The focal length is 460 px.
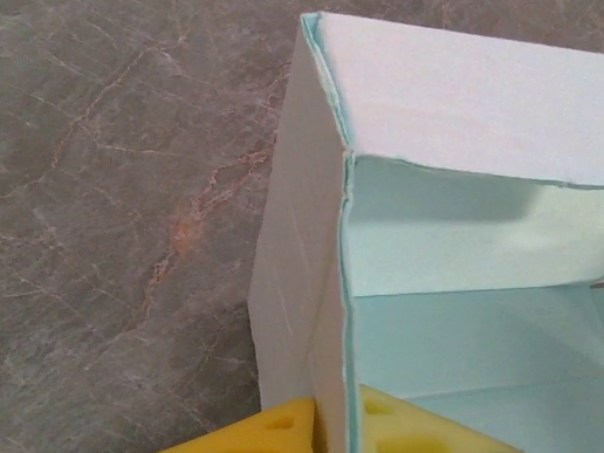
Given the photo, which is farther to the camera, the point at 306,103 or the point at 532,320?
the point at 532,320

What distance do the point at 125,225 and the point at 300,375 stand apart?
9.1cm

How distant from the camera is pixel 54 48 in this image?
182 mm

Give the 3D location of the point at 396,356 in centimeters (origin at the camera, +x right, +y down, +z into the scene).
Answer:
(3.5, 4.8, 16.8)

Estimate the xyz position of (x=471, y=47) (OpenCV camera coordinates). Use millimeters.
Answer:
(34, -35, 90)

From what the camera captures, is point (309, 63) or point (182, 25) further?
point (182, 25)

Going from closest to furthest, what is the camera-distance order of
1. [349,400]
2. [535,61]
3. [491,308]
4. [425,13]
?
[349,400] < [535,61] < [491,308] < [425,13]

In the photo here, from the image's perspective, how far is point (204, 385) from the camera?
14.2 cm

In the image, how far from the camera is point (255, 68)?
0.212 m

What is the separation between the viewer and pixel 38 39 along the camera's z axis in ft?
0.594

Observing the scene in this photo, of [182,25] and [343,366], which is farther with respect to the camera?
[182,25]

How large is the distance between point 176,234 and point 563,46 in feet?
1.034

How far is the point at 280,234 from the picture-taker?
0.109 m

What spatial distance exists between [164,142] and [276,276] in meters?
0.091

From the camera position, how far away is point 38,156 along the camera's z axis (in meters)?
0.159

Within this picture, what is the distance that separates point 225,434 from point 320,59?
0.064m

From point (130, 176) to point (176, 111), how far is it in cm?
3.6

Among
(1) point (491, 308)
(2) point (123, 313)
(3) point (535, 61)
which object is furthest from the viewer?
(1) point (491, 308)

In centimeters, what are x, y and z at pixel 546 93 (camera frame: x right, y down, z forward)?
(4.8, -2.6, 8.8)

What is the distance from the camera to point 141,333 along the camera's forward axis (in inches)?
5.65

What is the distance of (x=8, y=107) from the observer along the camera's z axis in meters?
0.164

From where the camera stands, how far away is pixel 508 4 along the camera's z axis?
12.85 inches

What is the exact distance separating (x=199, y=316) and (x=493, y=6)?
29.8cm
